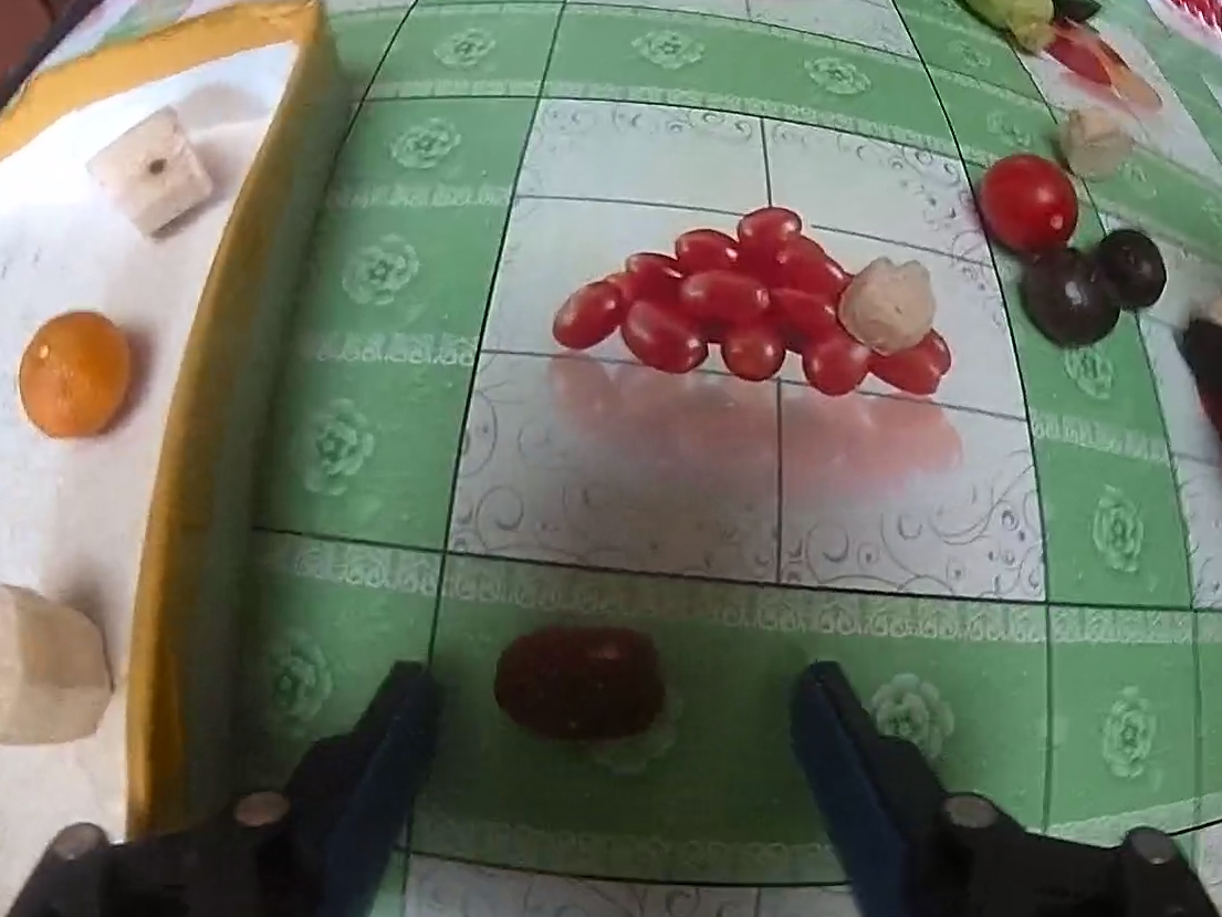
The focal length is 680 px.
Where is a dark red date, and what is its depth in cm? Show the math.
Location: (580, 683)
Edges: (493, 684), (665, 684)
Size in pixels = 665 - 493 = 172 px
Physical size ≈ 3.0 cm
Depth = focal length · physical size / size in pixels = 680 · 3.0 / 172 = 11.9 cm
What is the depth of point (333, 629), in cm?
12.7
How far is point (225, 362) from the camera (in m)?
0.109
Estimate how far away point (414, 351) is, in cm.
14.8
